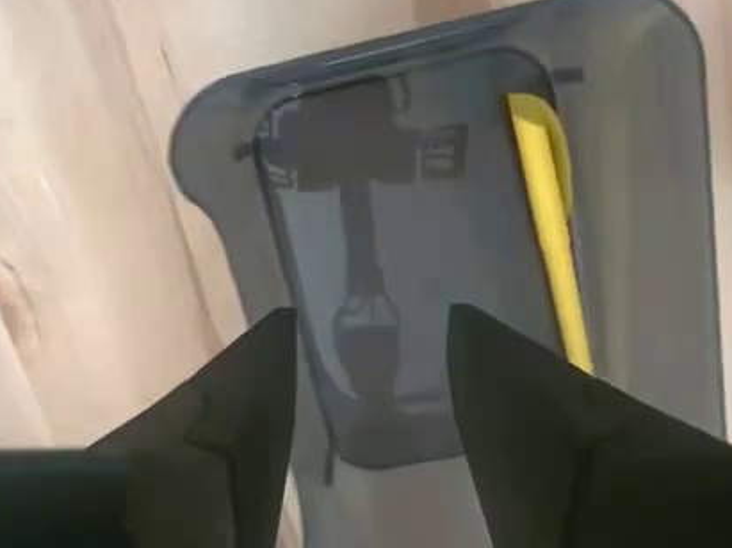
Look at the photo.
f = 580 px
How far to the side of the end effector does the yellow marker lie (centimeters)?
right 7.2
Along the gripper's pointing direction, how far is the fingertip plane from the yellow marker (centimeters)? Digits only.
11.7
